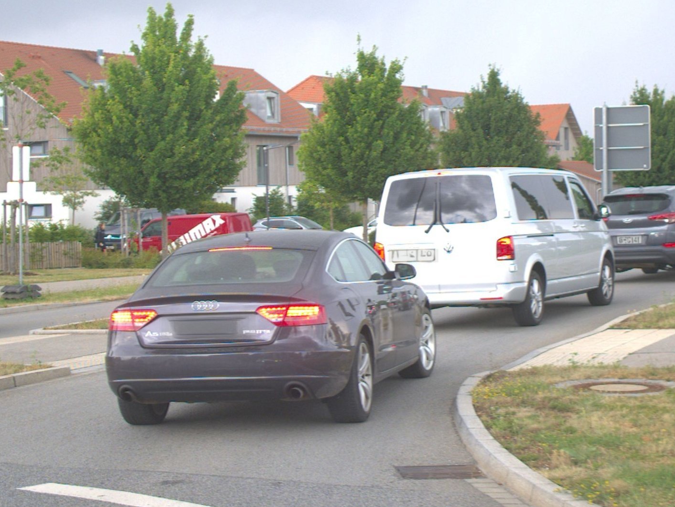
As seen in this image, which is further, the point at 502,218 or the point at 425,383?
the point at 502,218

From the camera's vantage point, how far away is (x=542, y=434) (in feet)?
34.5

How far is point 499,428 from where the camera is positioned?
35.5 ft

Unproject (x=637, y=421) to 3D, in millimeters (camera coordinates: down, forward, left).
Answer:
(1102, 10892, -1986)

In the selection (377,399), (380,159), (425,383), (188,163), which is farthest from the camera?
(380,159)

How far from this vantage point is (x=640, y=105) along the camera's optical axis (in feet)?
237

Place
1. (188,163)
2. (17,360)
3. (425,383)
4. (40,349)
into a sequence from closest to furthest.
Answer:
(425,383), (17,360), (40,349), (188,163)

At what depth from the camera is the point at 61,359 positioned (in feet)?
57.9

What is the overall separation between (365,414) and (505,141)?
51683mm

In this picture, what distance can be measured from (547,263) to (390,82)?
1267 inches

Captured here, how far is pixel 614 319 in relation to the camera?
20878 millimetres

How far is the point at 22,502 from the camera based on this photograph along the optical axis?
9051 mm

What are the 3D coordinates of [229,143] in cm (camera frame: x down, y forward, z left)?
(-273, 4081, 268)

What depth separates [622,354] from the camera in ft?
51.9

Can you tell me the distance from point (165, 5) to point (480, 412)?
3131cm

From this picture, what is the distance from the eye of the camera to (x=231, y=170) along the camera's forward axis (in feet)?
136

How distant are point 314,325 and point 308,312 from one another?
0.10 m

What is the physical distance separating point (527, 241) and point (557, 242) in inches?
41.4

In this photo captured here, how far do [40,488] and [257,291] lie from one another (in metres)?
2.31

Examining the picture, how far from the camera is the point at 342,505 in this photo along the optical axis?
870cm

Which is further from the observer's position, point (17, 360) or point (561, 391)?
point (17, 360)

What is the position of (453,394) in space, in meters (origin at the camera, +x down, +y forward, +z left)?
(1.16, 13.59, -0.96)
